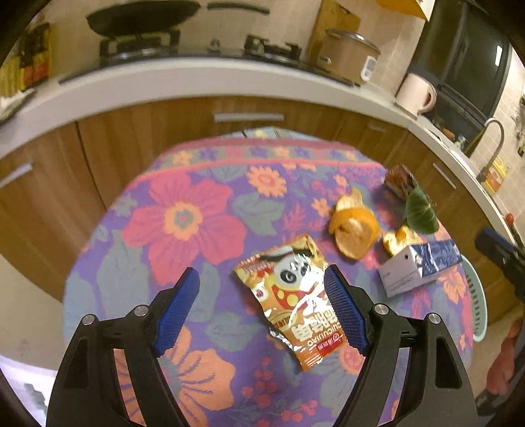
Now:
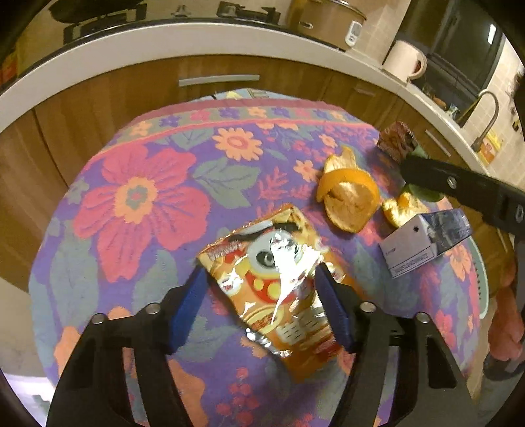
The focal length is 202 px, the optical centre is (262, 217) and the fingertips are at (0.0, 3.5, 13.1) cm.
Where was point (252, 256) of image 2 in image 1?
[277, 273]
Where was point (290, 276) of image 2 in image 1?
[304, 290]
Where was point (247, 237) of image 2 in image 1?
[273, 258]
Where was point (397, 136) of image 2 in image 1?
[400, 177]
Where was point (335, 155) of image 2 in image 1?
[345, 195]
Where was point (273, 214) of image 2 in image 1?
[293, 242]
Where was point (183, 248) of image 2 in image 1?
[225, 263]
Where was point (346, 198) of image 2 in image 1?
[352, 231]
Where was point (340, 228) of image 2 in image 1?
[346, 255]
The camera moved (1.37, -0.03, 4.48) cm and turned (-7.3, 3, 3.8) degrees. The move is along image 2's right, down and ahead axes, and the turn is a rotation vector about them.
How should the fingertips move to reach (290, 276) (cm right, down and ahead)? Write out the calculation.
Match in image 1: (304, 290)
Lens distortion: too large to triangulate
Depth ≈ 12.4 cm
Right of the camera ≈ 1.8 cm
Down from the camera ≈ 3.8 cm
From the fingertips = (right, down, depth) - fingertips = (1.8, 3.8, 12.4) - (0.0, 3.5, 13.1) = (1.8, 0.3, -0.7) cm
Between the fingers? yes
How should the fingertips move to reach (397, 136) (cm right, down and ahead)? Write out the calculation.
Match in image 1: (400, 177)
Lens distortion: too large to triangulate
Depth ≈ 20.1 cm
Right of the camera ≈ 17.2 cm
Down from the camera ≈ -10.3 cm
From the fingertips = (right, down, depth) - fingertips = (17.2, -10.3, 20.1) - (0.0, 3.5, 13.1) = (17.2, -13.8, 7.0) cm
Between the fingers? no
